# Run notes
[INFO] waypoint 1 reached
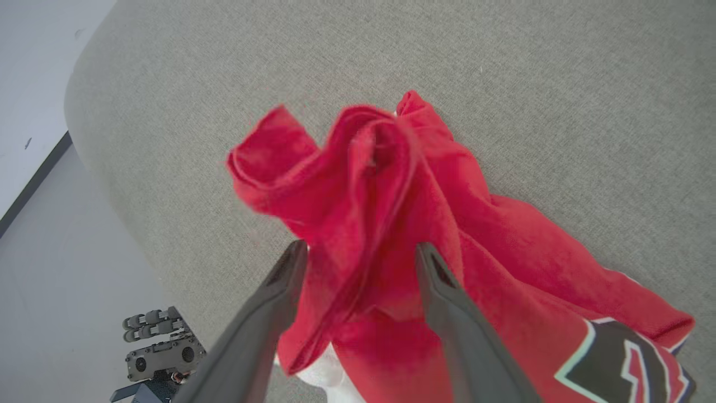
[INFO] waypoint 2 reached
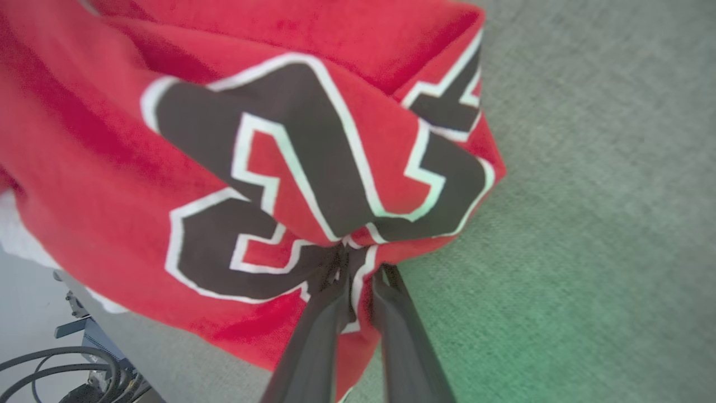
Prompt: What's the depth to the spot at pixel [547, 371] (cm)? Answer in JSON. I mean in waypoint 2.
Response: {"value_cm": 8.9}

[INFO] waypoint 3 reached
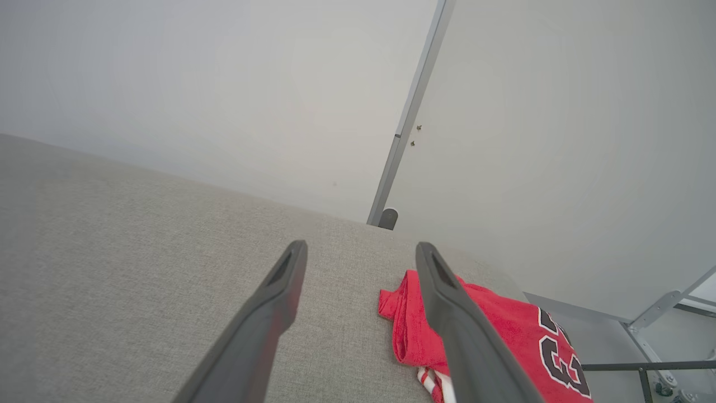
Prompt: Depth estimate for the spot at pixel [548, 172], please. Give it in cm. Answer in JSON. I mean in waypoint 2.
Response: {"value_cm": 8.0}

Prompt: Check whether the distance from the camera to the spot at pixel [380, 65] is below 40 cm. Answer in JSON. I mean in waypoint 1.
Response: {"value": true}

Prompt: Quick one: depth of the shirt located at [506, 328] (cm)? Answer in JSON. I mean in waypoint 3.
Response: {"value_cm": 27.7}

